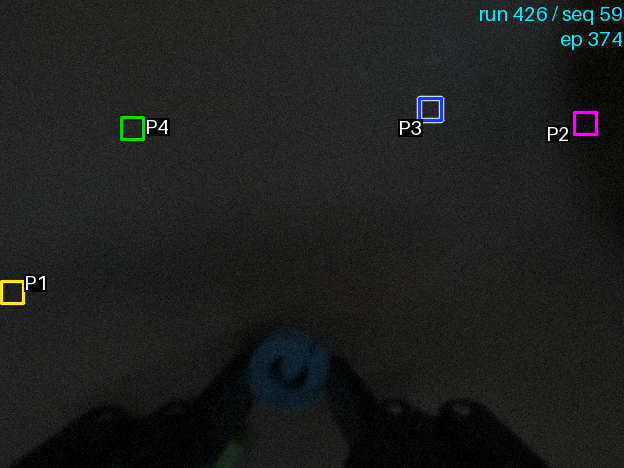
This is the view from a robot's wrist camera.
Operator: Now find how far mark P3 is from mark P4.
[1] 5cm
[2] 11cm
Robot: 2
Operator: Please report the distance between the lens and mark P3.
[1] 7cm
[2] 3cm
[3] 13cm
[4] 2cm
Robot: 3
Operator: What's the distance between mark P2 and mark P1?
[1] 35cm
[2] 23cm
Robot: 2
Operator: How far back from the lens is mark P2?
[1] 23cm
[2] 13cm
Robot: 2
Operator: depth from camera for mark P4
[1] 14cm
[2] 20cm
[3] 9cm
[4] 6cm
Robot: 1
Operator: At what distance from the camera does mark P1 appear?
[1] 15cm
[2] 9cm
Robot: 1
